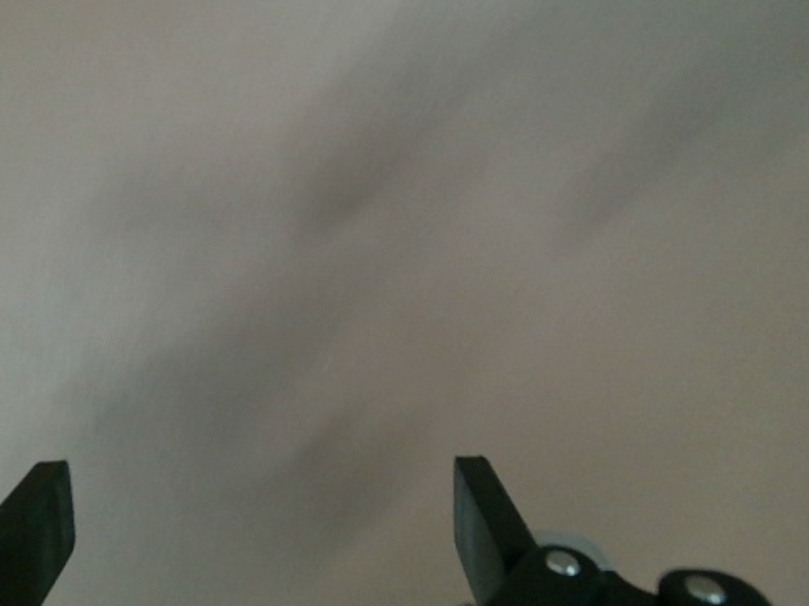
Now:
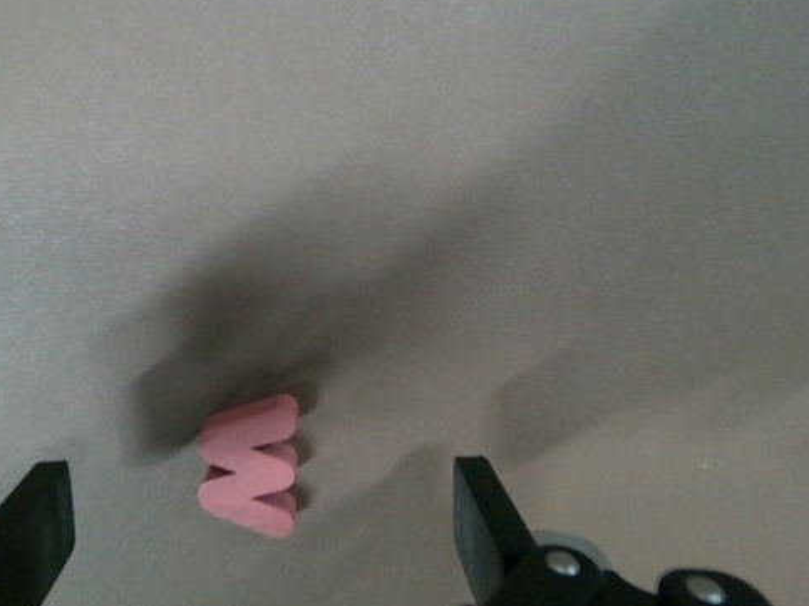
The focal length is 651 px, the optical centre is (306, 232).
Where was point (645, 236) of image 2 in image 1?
[409, 559]
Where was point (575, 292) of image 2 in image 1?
[379, 588]
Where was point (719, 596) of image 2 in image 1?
on the gripper
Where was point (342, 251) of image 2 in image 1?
[252, 579]
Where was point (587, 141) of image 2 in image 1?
[368, 519]
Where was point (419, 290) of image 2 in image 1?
[296, 594]
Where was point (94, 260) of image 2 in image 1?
[123, 594]
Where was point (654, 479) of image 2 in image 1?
out of view
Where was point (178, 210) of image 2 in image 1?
[163, 568]
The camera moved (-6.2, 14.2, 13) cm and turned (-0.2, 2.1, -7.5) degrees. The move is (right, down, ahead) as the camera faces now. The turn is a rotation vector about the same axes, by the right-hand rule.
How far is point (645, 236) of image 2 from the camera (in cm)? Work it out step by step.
Same point in image 1: (409, 559)
Lens distortion: small
Corrected for the turn = (409, 559) rotated by (0.2, -2.1, 7.5) degrees = (342, 564)
Shift in y = 564 − 236 = 328 px
Pixels from centre = 564 − 232 = 332 px
Depth = (focal length × move down − pixels from centre × move ahead) ÷ shift = (651 × 14.2 − 332 × 13) ÷ 328 = (9244.2 − 4316) ÷ 328 = 4928.2 ÷ 328 = 15.0 cm
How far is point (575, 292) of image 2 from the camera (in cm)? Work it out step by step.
Same point in image 1: (379, 588)
Lens distortion: small
Corrected for the turn = (379, 588) rotated by (0.2, -2.1, 7.5) degrees = (308, 589)
Shift in y = 589 − 292 = 297 px
Pixels from centre = 589 − 232 = 357 px
Depth = (focal length × move down − pixels from centre × move ahead) ÷ shift = (651 × 14.2 − 357 × 13) ÷ 297 = (9244.2 − 4641) ÷ 297 = 4603.2 ÷ 297 = 15.5 cm
